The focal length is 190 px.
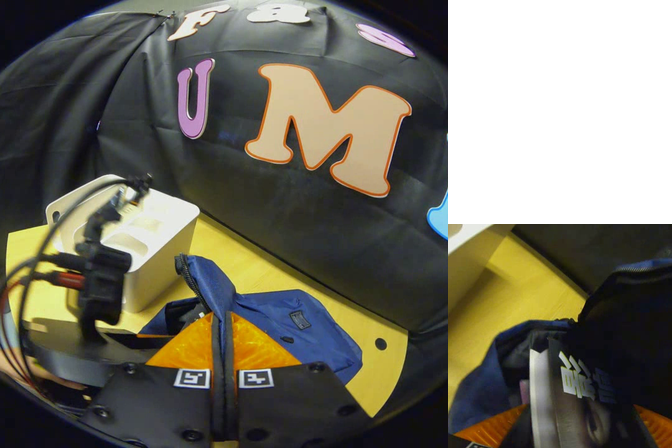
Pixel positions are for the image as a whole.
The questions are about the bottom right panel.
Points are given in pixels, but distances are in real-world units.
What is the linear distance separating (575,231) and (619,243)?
10.3 cm

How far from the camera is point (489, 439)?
8.1cm

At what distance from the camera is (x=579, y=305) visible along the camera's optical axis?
448 mm

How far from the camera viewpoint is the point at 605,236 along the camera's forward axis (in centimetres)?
32.3

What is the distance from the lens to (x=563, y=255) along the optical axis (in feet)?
1.318

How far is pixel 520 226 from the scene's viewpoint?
386mm

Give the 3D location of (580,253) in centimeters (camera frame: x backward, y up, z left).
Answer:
(-37.6, 21.2, -4.3)

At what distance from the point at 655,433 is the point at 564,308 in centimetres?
36.8

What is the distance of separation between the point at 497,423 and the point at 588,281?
1.350 ft

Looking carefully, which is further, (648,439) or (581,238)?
(581,238)

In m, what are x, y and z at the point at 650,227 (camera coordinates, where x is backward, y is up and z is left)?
(-0.277, 0.251, -0.175)

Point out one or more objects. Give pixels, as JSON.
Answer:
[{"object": "blue schoolbag", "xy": [476, 394]}, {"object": "book", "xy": [573, 424]}]

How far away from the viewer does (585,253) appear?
0.370 metres

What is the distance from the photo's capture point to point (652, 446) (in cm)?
7.3

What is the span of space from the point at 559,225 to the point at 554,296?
0.192 metres

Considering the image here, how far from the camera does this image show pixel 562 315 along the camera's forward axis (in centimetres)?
41.1
